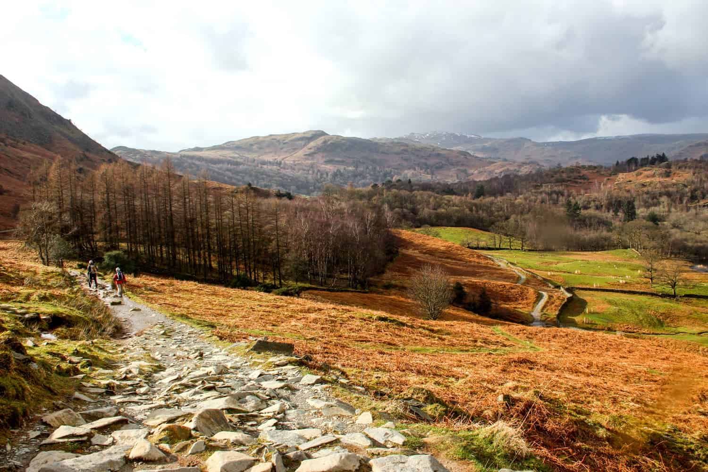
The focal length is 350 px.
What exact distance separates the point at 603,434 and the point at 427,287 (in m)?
44.4

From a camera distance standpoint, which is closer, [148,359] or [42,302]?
[148,359]

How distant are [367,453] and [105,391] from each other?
586 centimetres

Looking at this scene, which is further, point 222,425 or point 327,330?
point 327,330

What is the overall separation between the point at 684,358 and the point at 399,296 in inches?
1851

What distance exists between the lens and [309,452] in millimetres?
5230

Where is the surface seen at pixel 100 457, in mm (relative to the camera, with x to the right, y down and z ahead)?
(-3280, 2864, 4582)

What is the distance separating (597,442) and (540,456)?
2.64m

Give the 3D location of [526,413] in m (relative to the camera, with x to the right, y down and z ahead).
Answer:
(3.87, 3.99, 7.95)

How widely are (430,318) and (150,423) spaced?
4740cm

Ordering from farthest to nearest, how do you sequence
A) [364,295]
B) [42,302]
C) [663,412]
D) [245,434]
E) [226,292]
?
1. [364,295]
2. [226,292]
3. [42,302]
4. [663,412]
5. [245,434]

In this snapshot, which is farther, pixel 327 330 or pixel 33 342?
pixel 327 330

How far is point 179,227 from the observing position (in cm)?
6850

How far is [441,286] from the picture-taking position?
174ft

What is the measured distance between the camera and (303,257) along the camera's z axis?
240ft

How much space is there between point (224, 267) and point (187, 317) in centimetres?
5216

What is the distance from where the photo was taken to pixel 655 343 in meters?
38.8

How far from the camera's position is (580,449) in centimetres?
702

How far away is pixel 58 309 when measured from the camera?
48.2 ft

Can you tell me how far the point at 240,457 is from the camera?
4836 millimetres

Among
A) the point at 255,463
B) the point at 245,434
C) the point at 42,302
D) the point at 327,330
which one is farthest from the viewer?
the point at 327,330

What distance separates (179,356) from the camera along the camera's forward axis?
38.5 feet

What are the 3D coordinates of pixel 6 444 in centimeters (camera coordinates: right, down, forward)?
(-447, 268, 455)
